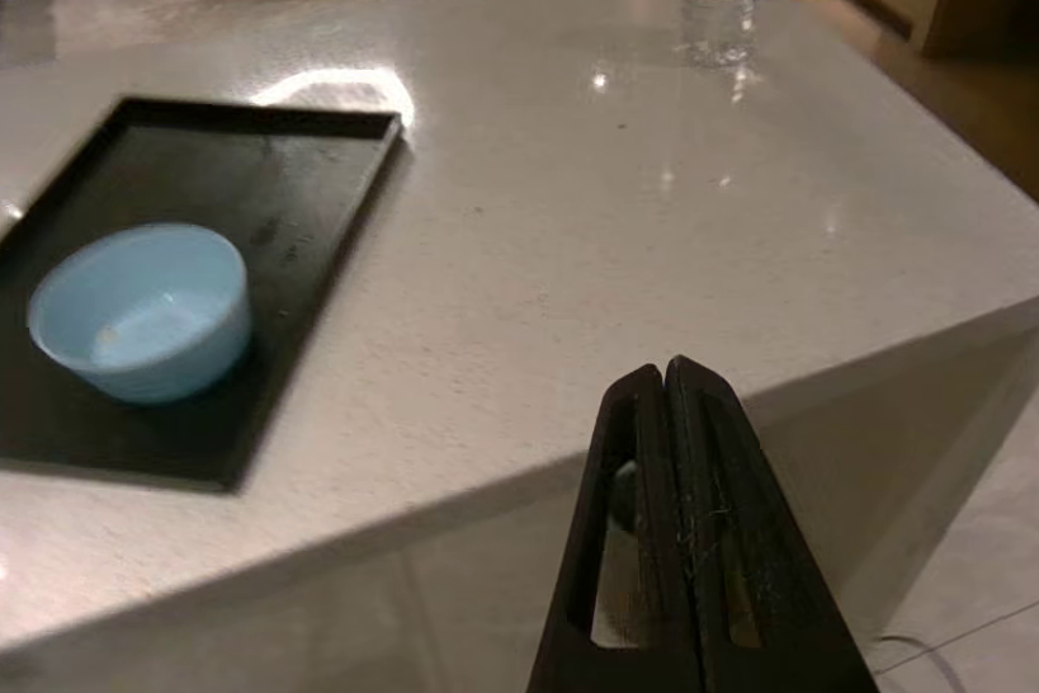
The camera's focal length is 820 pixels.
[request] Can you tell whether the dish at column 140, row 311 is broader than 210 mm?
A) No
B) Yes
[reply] A
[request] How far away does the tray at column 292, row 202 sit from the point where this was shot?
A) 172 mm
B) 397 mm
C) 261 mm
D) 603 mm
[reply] D
